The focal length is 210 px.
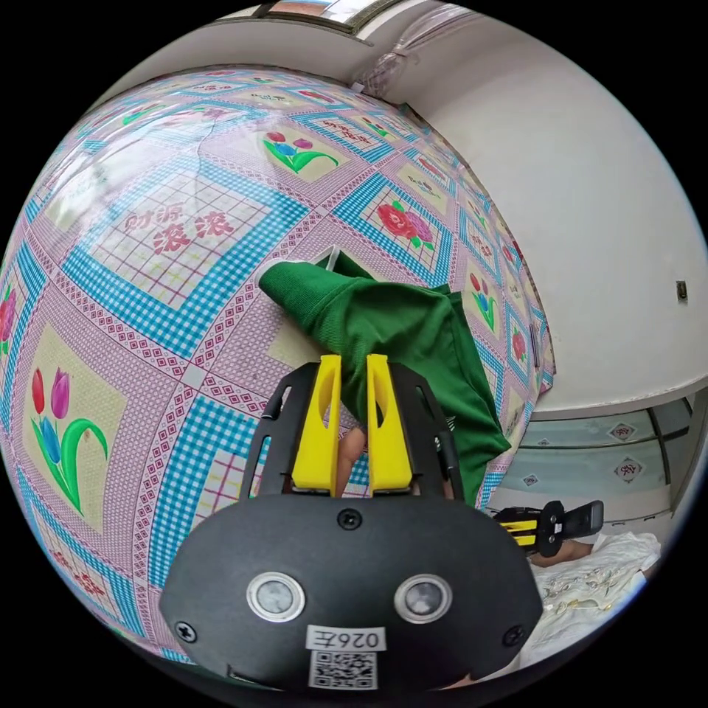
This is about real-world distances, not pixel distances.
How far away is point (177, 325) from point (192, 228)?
9.9cm

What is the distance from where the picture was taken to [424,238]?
1.047 feet

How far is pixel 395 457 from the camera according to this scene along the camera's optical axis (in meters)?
0.070

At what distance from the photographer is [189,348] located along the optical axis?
134 millimetres

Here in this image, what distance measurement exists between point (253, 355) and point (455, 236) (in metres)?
0.470

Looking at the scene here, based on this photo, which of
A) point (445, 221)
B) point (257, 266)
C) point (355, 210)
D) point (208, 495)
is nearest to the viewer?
point (208, 495)

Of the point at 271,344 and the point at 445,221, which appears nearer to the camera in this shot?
the point at 271,344

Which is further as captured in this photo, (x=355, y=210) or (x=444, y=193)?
(x=444, y=193)

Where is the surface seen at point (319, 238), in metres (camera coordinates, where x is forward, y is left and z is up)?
(0.210, 0.045, 0.139)

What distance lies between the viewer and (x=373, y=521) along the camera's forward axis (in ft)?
0.150

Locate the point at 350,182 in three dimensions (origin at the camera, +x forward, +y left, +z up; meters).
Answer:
(0.251, 0.013, 0.277)

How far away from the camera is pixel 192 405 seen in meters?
0.131

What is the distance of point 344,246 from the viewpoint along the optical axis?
22.5 centimetres

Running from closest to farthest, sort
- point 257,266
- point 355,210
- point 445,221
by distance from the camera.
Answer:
point 257,266
point 355,210
point 445,221

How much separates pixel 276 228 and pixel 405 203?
0.863ft

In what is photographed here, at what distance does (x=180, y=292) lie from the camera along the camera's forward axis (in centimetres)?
13.2

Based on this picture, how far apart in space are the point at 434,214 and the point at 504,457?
1.872 ft

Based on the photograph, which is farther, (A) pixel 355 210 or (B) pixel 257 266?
(A) pixel 355 210

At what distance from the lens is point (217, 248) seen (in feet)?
0.498

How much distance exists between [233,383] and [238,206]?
18.8 cm

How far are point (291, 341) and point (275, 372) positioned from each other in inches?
1.28

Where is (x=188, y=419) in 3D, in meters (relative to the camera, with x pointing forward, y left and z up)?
(0.126, 0.135, -0.047)

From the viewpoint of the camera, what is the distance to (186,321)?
135mm
